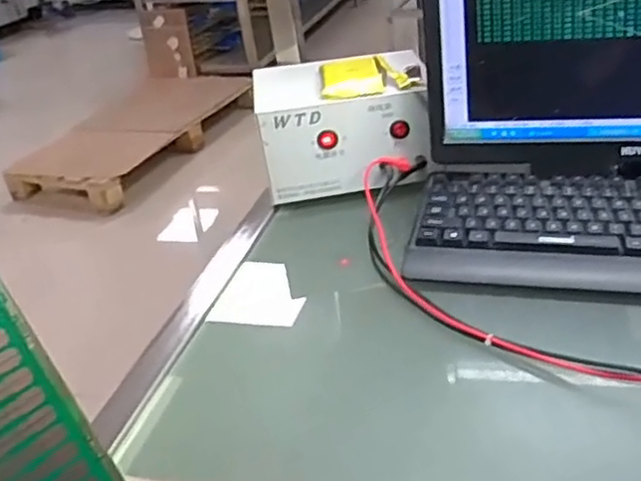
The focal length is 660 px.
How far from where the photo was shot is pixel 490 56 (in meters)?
1.305

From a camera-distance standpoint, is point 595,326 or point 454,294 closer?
point 595,326

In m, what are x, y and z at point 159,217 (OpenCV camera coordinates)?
(-0.638, -0.104, 2.842)

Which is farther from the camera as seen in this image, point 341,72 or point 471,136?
point 341,72

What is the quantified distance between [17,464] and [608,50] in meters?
1.131

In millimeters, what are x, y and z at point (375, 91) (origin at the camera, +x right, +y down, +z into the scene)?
(61, -163, 706)

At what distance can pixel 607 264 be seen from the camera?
55.7 cm

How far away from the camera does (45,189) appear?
271.0cm

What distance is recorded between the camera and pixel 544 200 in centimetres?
62.9

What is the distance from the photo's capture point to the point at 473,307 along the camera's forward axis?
0.613 m

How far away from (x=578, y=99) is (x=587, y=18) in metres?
0.721

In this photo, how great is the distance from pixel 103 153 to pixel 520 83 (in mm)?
1749

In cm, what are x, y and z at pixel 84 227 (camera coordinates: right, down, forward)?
(-86.7, -6.0, 265.7)

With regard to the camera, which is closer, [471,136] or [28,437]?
[28,437]

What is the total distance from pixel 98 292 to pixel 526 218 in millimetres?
2284

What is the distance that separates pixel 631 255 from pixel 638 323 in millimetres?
59

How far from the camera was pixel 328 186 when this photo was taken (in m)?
0.757

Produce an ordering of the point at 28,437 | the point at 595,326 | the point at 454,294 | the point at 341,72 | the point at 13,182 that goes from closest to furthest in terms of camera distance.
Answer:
the point at 28,437
the point at 595,326
the point at 454,294
the point at 341,72
the point at 13,182

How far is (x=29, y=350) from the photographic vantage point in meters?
0.333

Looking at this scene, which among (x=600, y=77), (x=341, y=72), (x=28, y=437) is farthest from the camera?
(x=600, y=77)

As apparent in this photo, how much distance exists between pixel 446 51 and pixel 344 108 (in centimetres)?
13.0

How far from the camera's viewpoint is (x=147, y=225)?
2.813 metres

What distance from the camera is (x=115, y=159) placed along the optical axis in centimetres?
257.9
